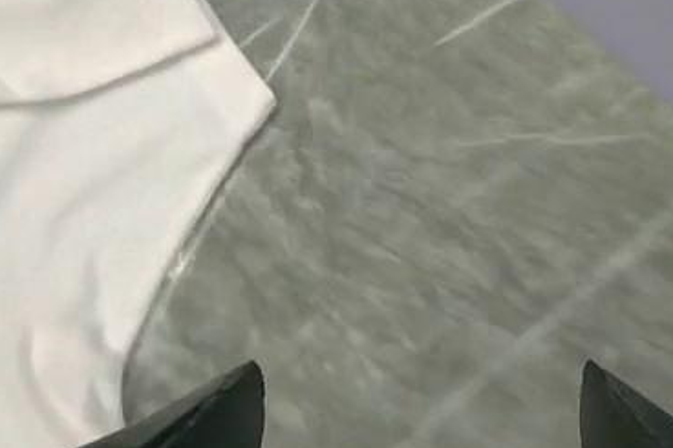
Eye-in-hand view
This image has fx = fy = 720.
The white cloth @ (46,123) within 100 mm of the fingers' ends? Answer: No.
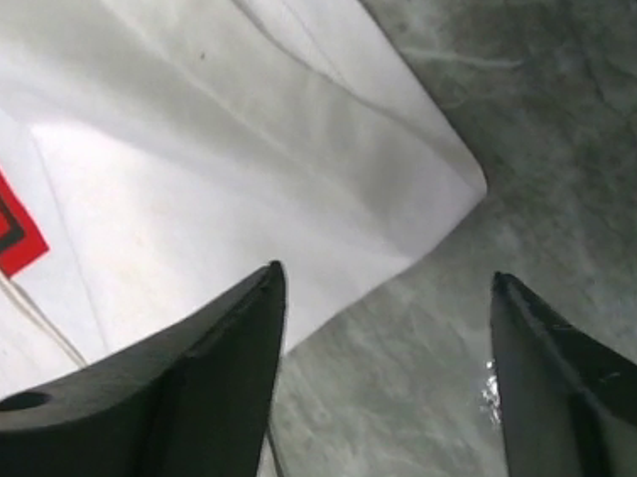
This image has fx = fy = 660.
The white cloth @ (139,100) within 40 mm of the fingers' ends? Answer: No.
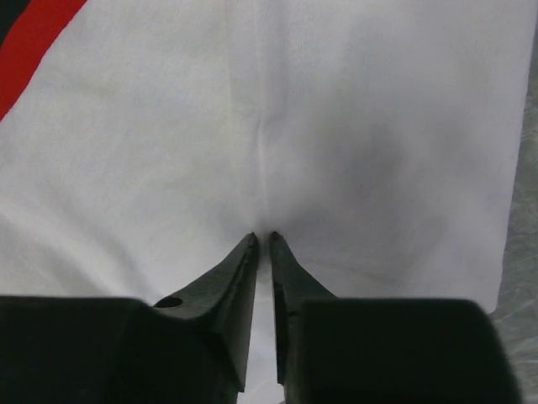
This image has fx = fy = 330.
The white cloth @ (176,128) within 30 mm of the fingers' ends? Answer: No.
